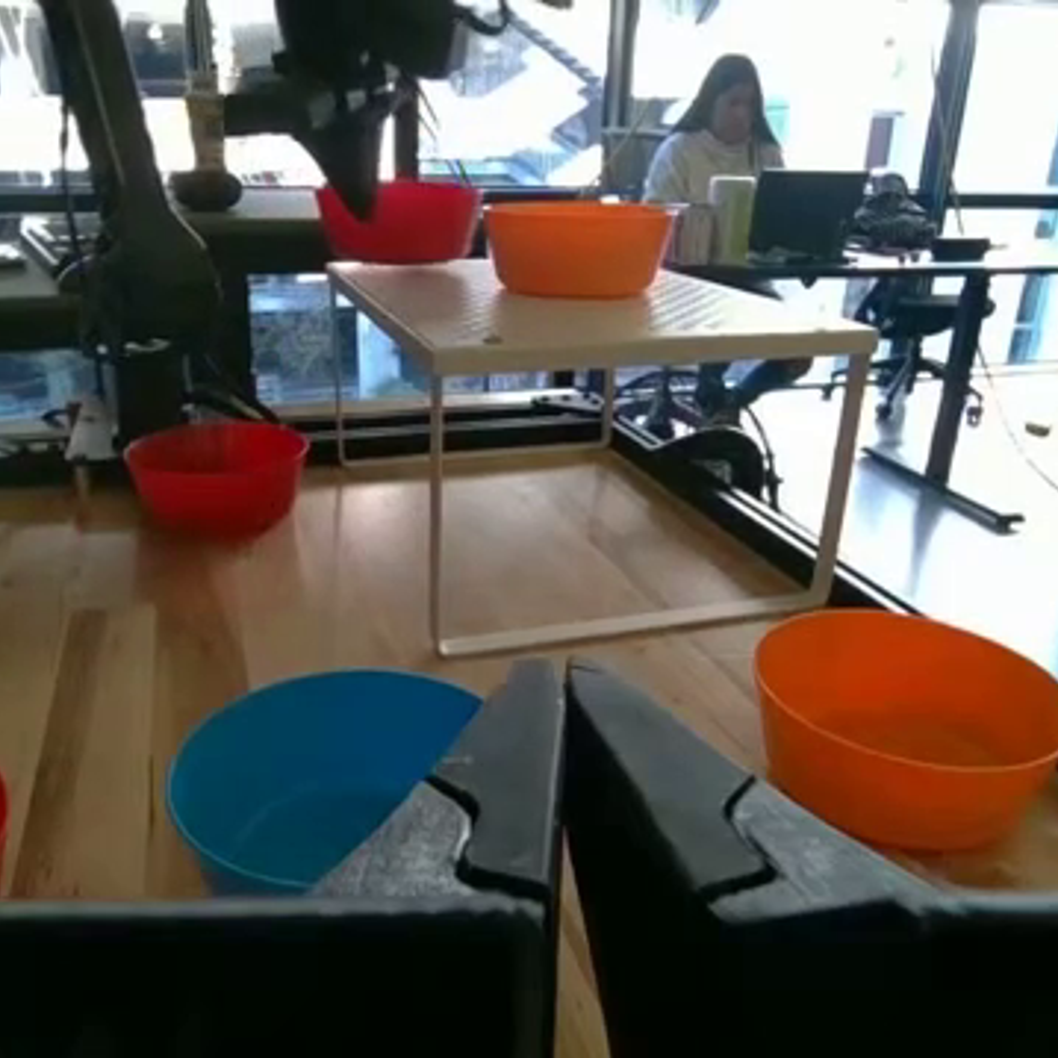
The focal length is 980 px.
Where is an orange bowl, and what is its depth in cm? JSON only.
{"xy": [573, 249], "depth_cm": 53.8}
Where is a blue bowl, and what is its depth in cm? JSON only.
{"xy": [305, 761], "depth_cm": 37.3}
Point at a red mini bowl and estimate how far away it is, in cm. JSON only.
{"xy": [417, 234], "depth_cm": 66.6}
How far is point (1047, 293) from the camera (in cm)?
400.5
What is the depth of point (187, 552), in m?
0.598
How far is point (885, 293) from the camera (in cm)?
289.8
